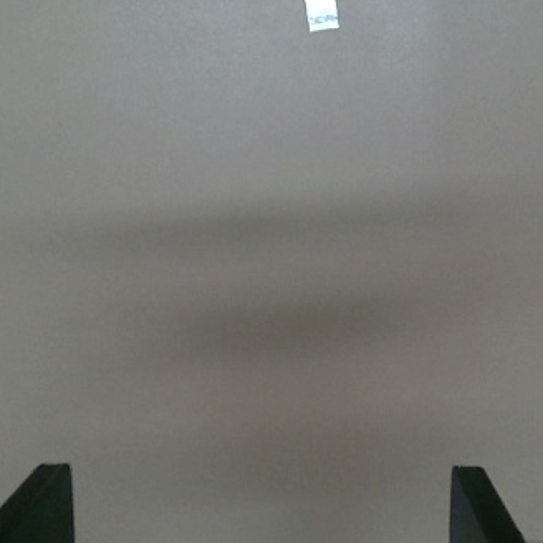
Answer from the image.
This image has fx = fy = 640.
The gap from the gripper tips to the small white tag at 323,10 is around 43.3cm.
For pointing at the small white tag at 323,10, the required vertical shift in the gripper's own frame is up.
